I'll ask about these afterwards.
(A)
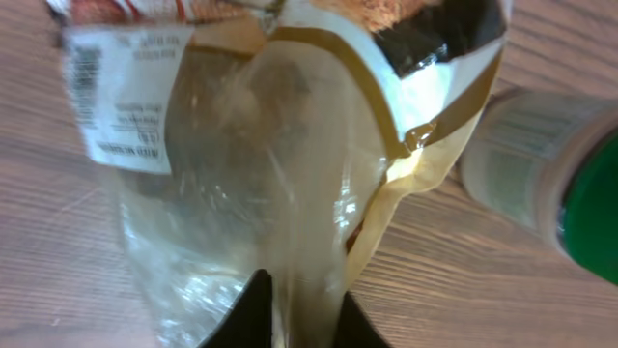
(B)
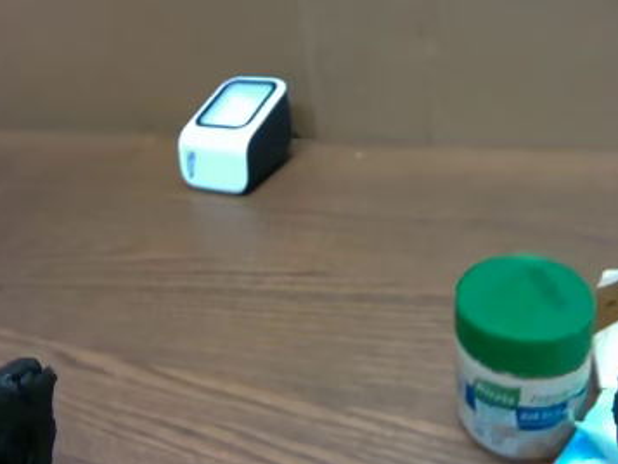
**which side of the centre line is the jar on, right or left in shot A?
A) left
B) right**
B)

